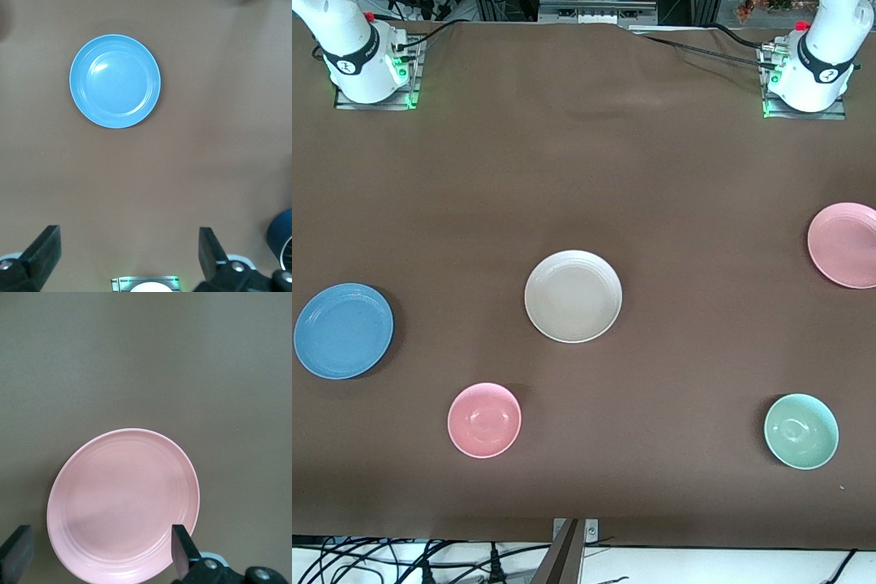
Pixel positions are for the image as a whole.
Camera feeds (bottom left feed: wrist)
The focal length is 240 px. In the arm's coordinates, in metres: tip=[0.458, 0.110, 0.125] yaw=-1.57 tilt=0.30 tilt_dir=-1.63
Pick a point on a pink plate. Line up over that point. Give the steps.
Pink plate: pixel (125, 502)
Where the gripper would land: (77, 481)
Gap right in the picture ≈ 0.061 m
Gap up in the picture ≈ -0.035 m
Picture right, in the arm's axes = (cos(yaw), sin(yaw)) = (cos(-1.57), sin(-1.57)) = (0.001, -1.000)
Picture up, in the arm's axes = (-sin(yaw), cos(yaw)) = (1.000, 0.001)
Move = gap right · picture right + gap up · picture up = 0.061 · (0.001, -1.000) + (-0.035) · (1.000, 0.001) = (-0.035, -0.061) m
New position = tip + move = (0.458, 0.110) + (-0.035, -0.061) = (0.423, 0.049) m
Length of the move = √((-0.035)² + (-0.061)²) = 0.070 m
Lined up already (within 0.02 m)? 0.070 ≥ 0.02, so no
